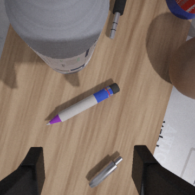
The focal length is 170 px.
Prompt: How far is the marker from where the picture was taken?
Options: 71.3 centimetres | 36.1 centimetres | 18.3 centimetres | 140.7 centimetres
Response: 18.3 centimetres

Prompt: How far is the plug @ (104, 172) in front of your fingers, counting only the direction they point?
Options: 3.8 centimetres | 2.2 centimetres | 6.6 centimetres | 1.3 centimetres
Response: 6.6 centimetres

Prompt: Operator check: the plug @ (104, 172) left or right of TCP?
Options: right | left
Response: right

